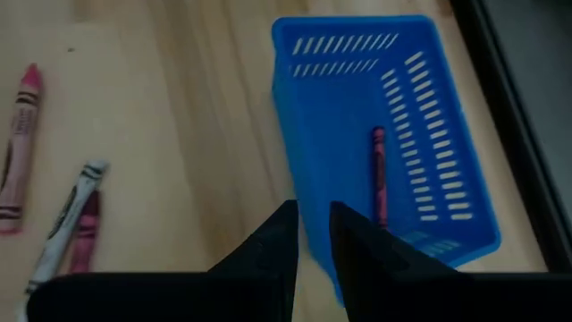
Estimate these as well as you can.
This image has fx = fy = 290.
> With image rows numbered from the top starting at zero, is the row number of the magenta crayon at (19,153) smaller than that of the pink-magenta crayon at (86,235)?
yes
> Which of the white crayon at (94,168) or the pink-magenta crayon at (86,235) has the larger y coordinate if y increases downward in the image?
the pink-magenta crayon
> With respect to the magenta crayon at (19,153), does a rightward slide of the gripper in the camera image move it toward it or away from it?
away from it
